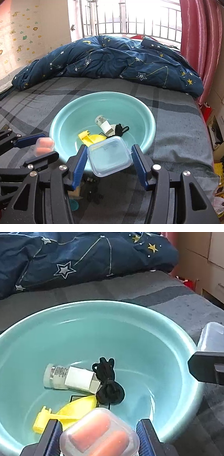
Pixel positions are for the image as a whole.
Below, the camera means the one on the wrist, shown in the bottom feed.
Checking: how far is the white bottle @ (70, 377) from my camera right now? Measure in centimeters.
Approximately 31.6 cm
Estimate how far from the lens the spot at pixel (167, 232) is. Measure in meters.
Approximately 1.083 m
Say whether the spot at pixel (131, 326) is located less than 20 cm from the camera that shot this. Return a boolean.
False
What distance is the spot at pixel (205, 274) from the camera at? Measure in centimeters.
Approximately 120.7 cm
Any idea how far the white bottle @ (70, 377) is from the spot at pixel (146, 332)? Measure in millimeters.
Approximately 128 mm
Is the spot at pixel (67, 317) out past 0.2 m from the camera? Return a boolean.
True
